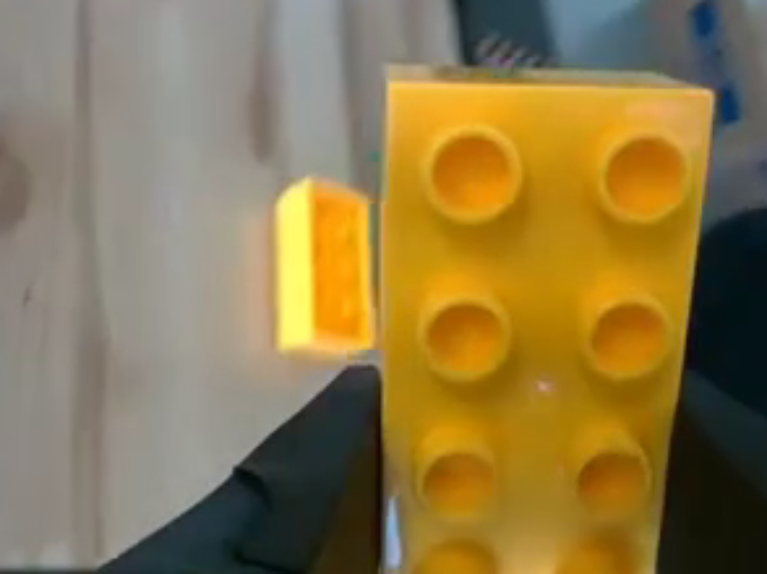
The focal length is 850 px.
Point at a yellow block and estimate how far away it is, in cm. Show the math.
Pixel: (543, 160)
Opposite edges: (384, 352), (679, 367)
Span in the image = sqrt((679 - 384)**2 + (367 - 352)**2) = 295 px
Physical span ~ 3.1 cm
Distance = focal length * physical span / span in the image = 850 * 3.1 / 295 = 8.9 cm
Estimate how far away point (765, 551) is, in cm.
7.0
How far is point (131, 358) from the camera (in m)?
0.279
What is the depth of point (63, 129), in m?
0.285
